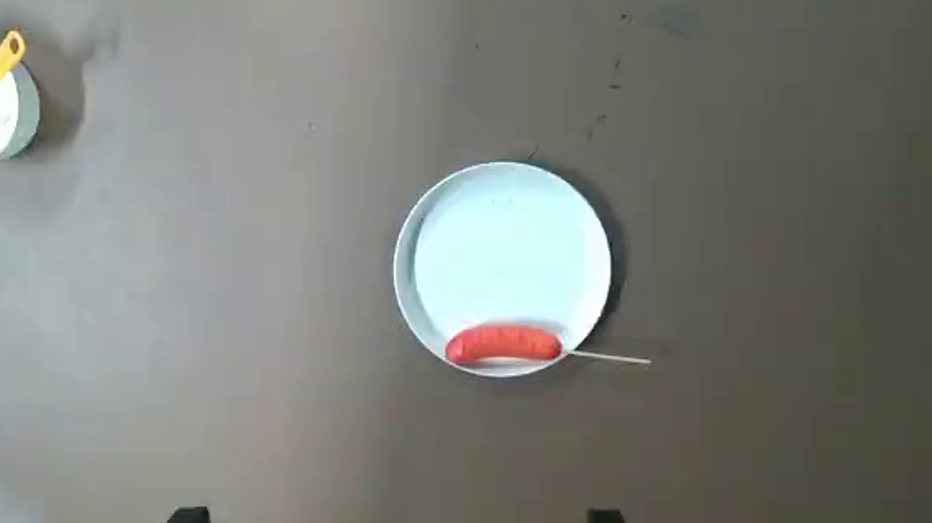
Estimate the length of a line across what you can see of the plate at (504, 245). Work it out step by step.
Real size ≈ 18.5 cm
Edge pixels: (392, 269), (611, 269)
Size in the image = 611 − 392 = 219 px
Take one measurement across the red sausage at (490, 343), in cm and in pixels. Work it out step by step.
Real size ≈ 9.4 cm
Edge pixels: (446, 346), (557, 340)
Size in the image = √((557 − 446)² + (346 − 340)²) = 111 px
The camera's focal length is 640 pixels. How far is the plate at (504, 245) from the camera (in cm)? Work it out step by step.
Distance = focal length × real size ÷ size in the image = 640 × 18.5 ÷ 219 = 54.1 cm
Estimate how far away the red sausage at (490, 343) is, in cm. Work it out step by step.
Distance = focal length × real size ÷ size in the image = 640 × 9.4 ÷ 111 = 54.2 cm
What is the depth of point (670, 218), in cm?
54.0
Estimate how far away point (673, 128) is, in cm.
52.7
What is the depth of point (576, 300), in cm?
55.2
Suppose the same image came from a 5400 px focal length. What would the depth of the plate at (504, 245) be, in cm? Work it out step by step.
Distance = focal length × real size ÷ size in the image = 5400 × 18.5 ÷ 219 = 456.2 cm
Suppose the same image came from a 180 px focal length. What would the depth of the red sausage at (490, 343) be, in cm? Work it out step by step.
Distance = focal length × real size ÷ size in the image = 180 × 9.4 ÷ 111 = 15.2 cm
